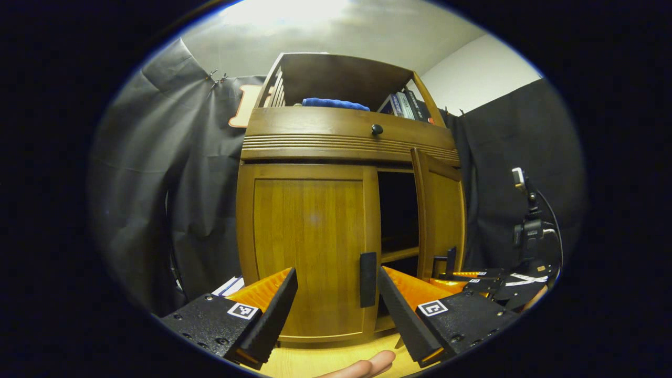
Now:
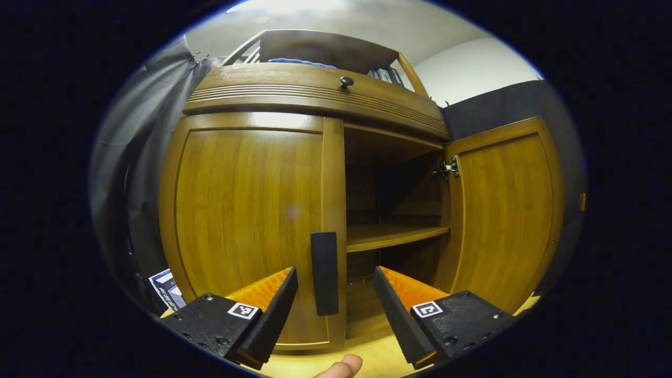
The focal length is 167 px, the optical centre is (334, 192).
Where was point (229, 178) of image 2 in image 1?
[298, 218]
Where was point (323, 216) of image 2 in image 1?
[366, 241]
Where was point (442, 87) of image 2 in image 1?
[455, 93]
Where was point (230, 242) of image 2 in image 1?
[301, 262]
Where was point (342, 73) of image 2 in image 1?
[371, 116]
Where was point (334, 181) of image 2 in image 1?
[373, 217]
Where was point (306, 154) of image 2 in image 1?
[352, 198]
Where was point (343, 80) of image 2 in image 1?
[374, 127]
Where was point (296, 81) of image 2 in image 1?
[335, 130]
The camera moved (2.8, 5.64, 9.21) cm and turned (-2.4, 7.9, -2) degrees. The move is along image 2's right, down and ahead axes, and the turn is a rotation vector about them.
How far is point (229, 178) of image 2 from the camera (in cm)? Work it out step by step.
In image 1: (298, 218)
Lens distortion: too large to triangulate
Depth ≈ 17.5 cm
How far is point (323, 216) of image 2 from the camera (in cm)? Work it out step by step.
In image 1: (366, 241)
Lens distortion: too large to triangulate
Depth ≈ 20.8 cm
